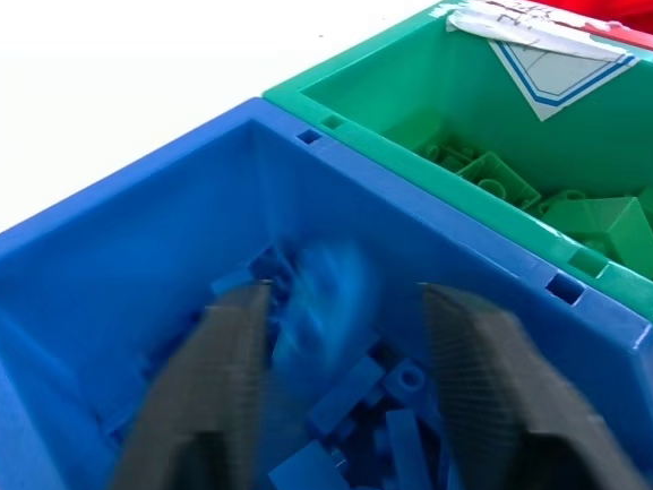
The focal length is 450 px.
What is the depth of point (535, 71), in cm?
21.1
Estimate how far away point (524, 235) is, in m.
0.121
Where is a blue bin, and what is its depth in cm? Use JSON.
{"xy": [20, 326], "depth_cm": 13.7}
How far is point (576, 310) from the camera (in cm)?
10.4
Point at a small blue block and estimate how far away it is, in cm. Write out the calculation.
Pixel: (327, 414)
Opposite edges: (316, 436), (381, 368)
Size in pixels = √((381 − 316)² + (436 − 368)²) = 94 px
Actual size ≈ 3.3 cm
Distance = focal length × actual size / size in pixels = 450 × 3.3 / 94 = 15.8 cm
